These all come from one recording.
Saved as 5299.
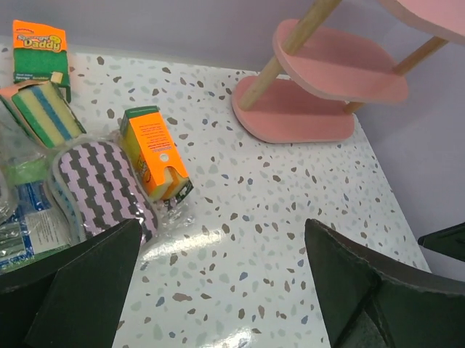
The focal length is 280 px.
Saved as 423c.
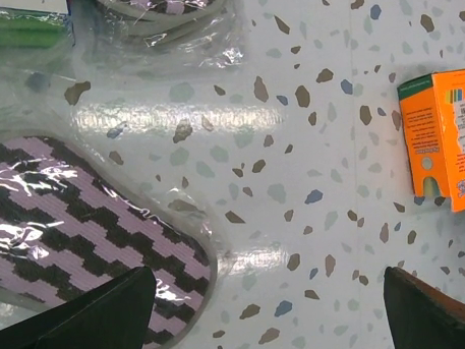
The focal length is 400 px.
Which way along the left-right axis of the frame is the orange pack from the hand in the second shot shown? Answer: right
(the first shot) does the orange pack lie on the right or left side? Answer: left
